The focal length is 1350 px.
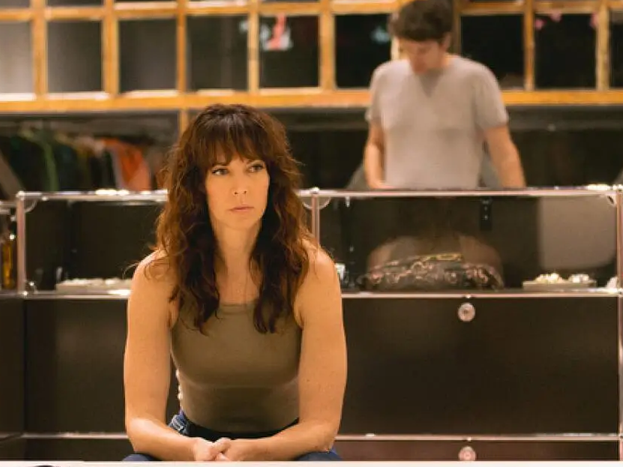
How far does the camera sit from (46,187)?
6744mm

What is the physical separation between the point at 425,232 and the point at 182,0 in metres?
2.57

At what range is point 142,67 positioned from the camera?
656 cm

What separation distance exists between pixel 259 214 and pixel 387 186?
2208 mm

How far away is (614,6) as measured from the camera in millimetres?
6373

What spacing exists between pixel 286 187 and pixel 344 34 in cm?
360

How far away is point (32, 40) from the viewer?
6579 millimetres

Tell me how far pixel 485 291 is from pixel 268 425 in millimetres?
1636

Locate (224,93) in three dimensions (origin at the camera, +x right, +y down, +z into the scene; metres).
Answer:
(-0.42, -0.68, 6.50)

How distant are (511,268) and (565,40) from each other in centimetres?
228

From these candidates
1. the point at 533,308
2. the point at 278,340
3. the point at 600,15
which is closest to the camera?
the point at 278,340

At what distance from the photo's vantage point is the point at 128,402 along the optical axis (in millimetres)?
2795

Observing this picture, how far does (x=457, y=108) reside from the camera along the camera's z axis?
197 inches

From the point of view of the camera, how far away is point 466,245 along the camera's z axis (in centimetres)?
444

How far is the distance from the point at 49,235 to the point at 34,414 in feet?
2.00

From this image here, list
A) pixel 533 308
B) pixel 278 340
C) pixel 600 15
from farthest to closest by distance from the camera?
pixel 600 15
pixel 533 308
pixel 278 340

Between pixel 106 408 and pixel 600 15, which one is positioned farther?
pixel 600 15

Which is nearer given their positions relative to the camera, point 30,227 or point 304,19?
point 30,227

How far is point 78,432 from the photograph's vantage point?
4.49 metres

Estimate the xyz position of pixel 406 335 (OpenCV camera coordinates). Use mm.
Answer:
(310, 332, 4394)

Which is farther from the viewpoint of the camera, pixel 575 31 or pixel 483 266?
pixel 575 31

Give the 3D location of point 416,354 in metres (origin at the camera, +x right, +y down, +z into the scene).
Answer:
(0.34, 0.40, 4.40)

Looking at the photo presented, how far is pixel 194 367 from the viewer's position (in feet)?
9.53
